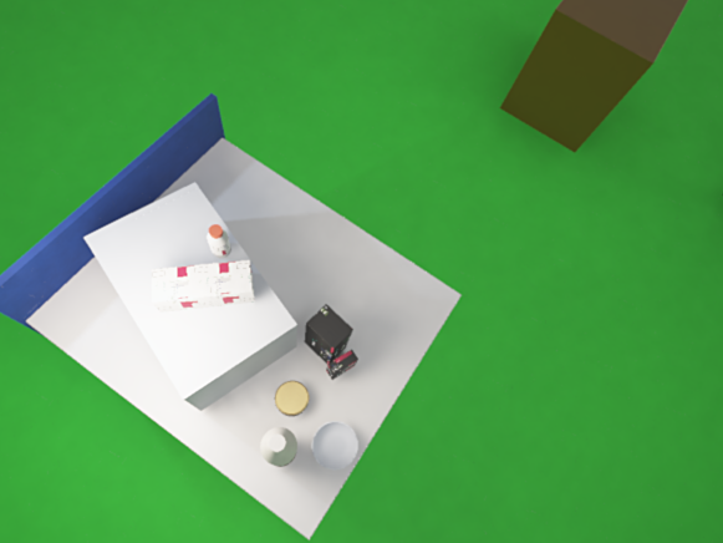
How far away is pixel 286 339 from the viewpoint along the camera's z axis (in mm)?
1084

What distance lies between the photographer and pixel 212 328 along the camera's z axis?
39.60 inches

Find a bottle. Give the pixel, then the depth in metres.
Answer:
[218, 240], 1.007 metres

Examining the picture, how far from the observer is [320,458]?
110.2cm

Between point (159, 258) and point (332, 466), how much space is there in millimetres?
639

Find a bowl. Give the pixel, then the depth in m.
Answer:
(335, 445), 1.129 m

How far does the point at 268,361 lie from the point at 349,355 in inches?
8.04

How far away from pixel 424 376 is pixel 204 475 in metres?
0.95

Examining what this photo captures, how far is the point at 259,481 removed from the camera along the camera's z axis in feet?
3.53

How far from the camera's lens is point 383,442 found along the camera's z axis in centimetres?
182.6

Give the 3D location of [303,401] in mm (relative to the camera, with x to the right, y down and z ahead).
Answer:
(-145, 322, 1130)

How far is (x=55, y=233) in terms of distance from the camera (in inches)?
42.60

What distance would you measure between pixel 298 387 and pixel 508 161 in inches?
73.72

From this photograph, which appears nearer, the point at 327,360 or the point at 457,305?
the point at 327,360

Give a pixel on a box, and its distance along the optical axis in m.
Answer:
(341,364), 1.135 m

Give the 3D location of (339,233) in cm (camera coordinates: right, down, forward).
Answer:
(-6.7, -11.3, 137.3)

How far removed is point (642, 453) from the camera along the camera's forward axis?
1952 mm

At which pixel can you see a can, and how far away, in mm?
(291, 399), 1129 mm

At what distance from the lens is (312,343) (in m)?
1.16

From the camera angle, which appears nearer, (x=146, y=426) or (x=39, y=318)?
(x=39, y=318)

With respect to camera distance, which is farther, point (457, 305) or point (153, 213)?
point (457, 305)
